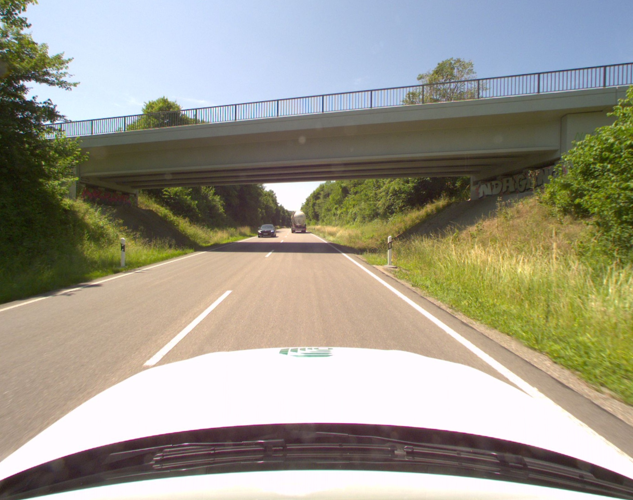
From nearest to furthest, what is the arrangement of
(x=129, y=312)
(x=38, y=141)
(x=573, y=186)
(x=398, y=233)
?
(x=129, y=312) → (x=573, y=186) → (x=38, y=141) → (x=398, y=233)

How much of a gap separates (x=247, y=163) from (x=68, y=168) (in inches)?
375

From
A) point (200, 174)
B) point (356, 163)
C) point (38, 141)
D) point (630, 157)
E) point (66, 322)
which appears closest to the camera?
point (66, 322)

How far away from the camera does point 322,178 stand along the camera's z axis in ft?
82.2

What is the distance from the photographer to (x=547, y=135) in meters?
16.2

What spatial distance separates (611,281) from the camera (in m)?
7.01

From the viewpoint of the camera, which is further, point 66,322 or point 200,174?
point 200,174

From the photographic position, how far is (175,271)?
10.7 metres

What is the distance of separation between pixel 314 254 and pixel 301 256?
0.95 metres

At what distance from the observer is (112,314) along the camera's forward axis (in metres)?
5.65

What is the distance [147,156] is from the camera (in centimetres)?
2066

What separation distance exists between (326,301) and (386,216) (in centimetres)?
2634

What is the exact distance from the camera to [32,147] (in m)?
13.1

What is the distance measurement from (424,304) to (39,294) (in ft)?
26.6

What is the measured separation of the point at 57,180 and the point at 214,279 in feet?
43.7

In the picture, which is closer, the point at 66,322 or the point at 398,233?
the point at 66,322

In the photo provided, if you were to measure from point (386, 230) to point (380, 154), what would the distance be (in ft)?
33.8

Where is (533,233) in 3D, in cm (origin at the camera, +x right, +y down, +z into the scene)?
(702, -57, 1113)

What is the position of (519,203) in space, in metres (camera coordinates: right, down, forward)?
(8.65, -1.99, 14.52)

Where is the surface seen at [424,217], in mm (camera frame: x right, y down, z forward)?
(8185, -2527, 25709)

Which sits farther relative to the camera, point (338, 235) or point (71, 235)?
point (338, 235)

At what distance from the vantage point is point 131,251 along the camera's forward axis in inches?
531

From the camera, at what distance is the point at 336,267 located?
11.6 meters
